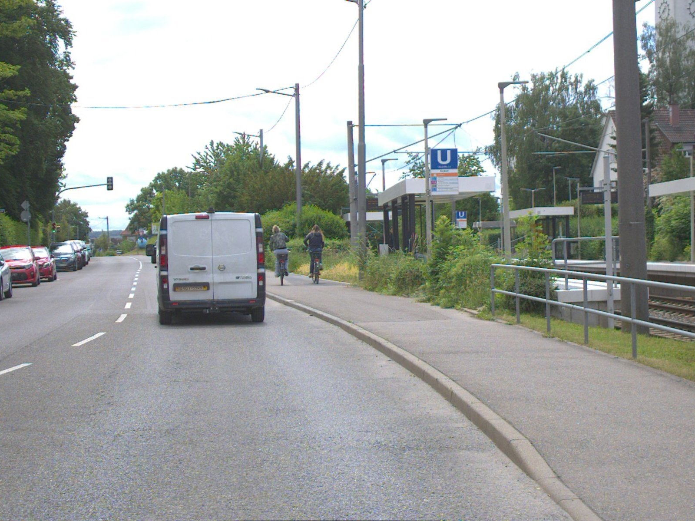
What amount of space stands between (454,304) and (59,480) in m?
20.3

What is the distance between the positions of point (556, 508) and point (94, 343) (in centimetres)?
1376

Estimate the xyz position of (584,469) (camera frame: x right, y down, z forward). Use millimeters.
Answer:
(1472, 1292, 9254)

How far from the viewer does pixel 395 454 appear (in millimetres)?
10360

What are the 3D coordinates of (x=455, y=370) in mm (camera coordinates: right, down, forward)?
(1076, 1091, 14916)

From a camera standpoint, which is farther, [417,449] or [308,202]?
[308,202]

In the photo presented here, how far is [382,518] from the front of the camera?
7.97m

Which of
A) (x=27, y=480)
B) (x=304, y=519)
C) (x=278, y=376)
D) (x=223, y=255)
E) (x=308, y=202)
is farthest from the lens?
(x=308, y=202)

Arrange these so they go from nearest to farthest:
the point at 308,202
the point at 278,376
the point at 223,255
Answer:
1. the point at 278,376
2. the point at 223,255
3. the point at 308,202

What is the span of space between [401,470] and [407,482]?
0.54 metres

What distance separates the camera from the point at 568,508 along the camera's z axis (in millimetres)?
8220

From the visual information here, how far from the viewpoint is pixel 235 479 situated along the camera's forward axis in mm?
9224

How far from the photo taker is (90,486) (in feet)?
29.1

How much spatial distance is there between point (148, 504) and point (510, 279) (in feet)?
68.1

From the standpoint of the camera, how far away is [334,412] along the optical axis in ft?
41.4

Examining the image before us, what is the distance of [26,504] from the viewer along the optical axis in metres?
8.38

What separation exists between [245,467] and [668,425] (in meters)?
3.22

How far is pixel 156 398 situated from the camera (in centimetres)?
1383

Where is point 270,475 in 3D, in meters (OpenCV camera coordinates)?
(-0.48, 1.34, 9.36)

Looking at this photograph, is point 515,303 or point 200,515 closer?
point 200,515

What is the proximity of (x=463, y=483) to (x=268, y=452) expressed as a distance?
1.81 metres

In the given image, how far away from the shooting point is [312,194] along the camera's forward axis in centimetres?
7493

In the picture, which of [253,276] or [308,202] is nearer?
[253,276]
